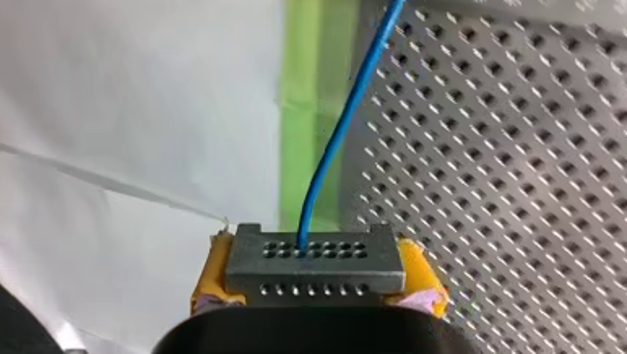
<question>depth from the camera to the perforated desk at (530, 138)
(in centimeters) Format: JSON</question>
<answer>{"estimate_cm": 32.6}</answer>
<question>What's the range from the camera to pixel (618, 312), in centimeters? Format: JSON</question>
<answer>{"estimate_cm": 36.1}</answer>
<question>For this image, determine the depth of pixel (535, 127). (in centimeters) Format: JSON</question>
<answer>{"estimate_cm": 32.3}</answer>
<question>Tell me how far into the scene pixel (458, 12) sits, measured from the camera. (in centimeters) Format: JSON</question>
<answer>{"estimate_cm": 30.7}</answer>
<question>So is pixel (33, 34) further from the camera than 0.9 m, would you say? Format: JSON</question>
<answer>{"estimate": false}</answer>
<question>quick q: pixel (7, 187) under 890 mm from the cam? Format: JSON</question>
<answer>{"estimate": true}</answer>
